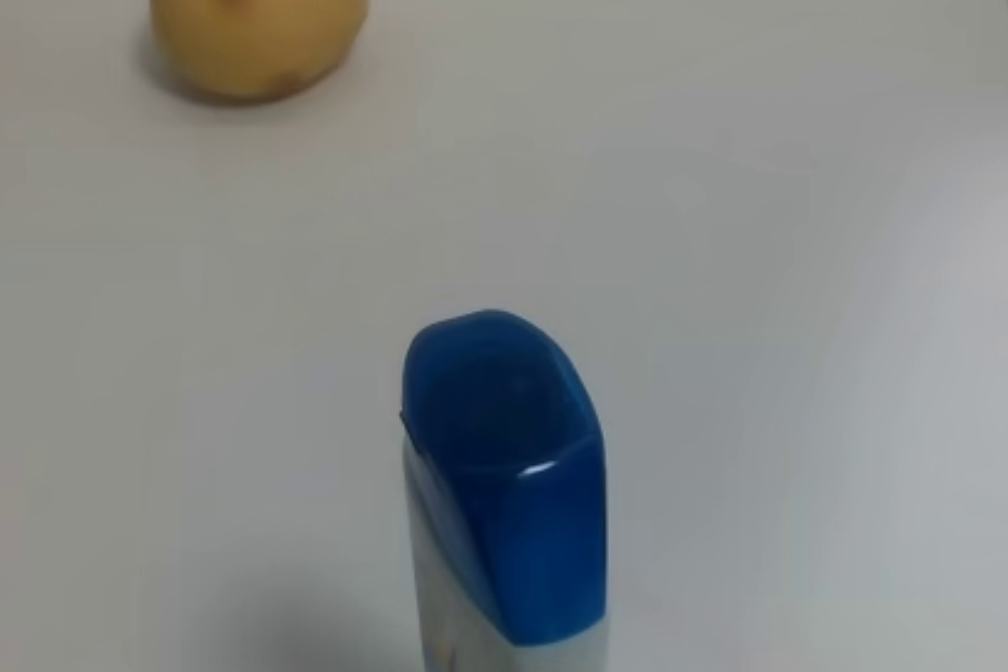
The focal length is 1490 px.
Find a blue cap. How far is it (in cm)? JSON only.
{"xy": [508, 604], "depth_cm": 28.0}
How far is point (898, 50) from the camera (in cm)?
62.8
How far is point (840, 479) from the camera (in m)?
0.49
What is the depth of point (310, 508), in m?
0.46
